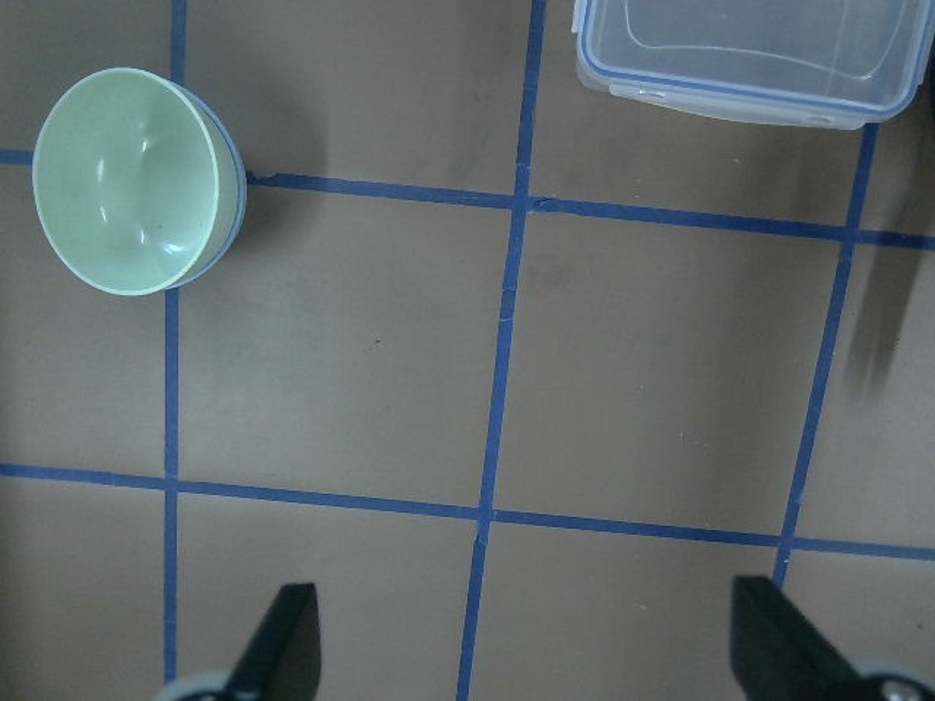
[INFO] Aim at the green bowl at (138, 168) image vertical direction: up
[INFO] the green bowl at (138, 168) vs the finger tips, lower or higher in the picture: higher
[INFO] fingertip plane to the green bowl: 340mm
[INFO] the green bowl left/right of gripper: left
